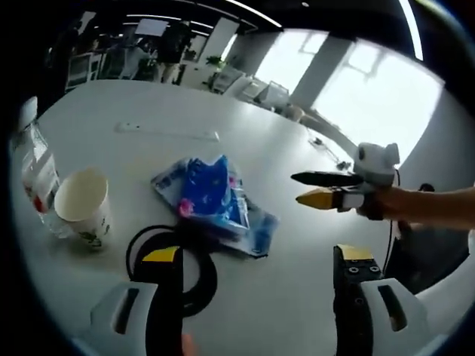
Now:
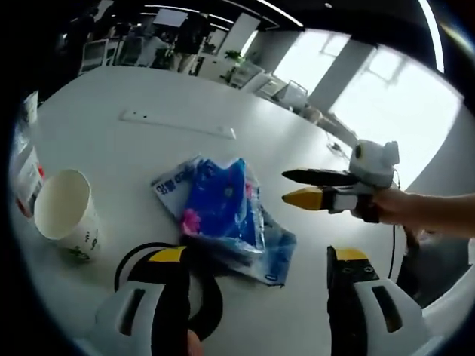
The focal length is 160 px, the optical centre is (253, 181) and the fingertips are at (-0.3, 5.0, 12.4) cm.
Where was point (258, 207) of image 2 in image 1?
[242, 196]
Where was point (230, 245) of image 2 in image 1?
[220, 224]
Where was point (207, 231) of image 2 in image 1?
[200, 214]
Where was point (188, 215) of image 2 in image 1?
[183, 203]
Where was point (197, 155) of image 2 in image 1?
[187, 156]
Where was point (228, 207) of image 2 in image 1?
[216, 195]
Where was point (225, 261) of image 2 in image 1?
[216, 237]
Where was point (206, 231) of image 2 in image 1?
[198, 214]
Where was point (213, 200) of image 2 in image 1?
[203, 190]
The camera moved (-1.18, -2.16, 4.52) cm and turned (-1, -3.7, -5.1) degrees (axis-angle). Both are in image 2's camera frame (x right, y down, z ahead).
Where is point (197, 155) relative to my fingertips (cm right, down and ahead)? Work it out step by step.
Same point in image 1: (187, 156)
Lens distortion: small
With the camera's turn undone = (187, 156) rotated by (1, 3.7, 5.1) degrees = (201, 149)
Parallax in y = 149 - 155 = -6 px, too small to triangulate
Estimated depth: about 24.7 cm
Right of the camera: about -9.1 cm
Down from the camera: about -4.2 cm
From the fingertips = (right, down, depth) - fingertips = (-9.1, -4.2, 24.7) - (-0.3, 5.0, 12.4) = (-8.8, -9.2, 12.3) cm
Between the fingers? no
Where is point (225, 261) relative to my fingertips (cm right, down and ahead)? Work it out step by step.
Same point in image 1: (216, 237)
Lens distortion: too large to triangulate
Estimated depth: about 16.3 cm
Right of the camera: about -3.2 cm
Down from the camera: about 9.0 cm
From the fingertips = (right, down, depth) - fingertips = (-3.2, 9.0, 16.3) - (-0.3, 5.0, 12.4) = (-2.9, 4.0, 3.9) cm
Between the fingers? no
